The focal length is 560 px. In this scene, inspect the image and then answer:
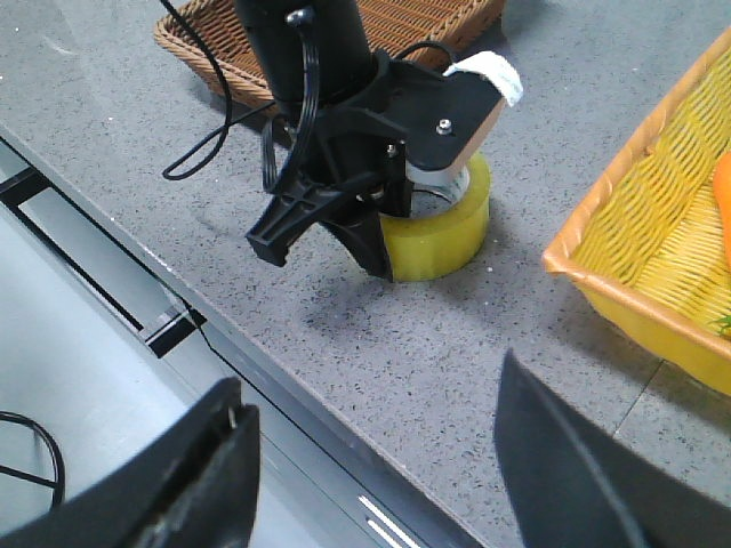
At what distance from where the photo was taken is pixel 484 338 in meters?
0.361

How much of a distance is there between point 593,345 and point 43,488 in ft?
4.267

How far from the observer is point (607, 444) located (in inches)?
3.23

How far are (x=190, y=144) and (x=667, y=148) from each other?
0.391m

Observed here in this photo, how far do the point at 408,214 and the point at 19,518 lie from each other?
126.8 cm

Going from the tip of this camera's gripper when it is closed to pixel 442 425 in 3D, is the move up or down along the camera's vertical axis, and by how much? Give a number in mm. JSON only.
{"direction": "down", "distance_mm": 63}

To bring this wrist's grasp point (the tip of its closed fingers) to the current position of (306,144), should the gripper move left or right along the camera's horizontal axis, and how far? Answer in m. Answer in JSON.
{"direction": "left", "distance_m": 0.031}

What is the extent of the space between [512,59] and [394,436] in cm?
40.3

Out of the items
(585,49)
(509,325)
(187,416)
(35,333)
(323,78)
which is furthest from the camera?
(35,333)

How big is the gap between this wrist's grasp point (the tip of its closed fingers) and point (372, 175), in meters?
0.211

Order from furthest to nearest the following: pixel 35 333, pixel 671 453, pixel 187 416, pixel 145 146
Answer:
pixel 35 333, pixel 145 146, pixel 671 453, pixel 187 416

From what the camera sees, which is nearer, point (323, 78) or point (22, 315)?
point (323, 78)

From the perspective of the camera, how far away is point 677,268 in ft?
1.191

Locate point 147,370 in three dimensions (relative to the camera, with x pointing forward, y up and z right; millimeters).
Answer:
(1412, -274, -534)

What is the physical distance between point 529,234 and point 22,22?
68.5 centimetres

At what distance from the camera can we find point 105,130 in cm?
54.4

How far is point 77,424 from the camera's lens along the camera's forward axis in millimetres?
1335

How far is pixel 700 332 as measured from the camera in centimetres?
25.9

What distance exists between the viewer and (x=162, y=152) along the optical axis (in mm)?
516

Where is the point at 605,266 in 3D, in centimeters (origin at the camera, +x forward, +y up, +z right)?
(33.4, -0.3, 14.4)

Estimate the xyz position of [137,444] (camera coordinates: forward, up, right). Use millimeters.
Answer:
(1289, -418, -510)

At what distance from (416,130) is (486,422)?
171 millimetres

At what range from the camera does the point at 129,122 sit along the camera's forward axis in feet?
1.807

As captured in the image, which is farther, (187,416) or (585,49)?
(585,49)

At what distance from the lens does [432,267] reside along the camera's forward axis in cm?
38.4

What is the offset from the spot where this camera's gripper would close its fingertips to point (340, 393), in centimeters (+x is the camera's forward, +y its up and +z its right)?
(22.9, -4.9, -1.6)

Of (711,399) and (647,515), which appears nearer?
(647,515)
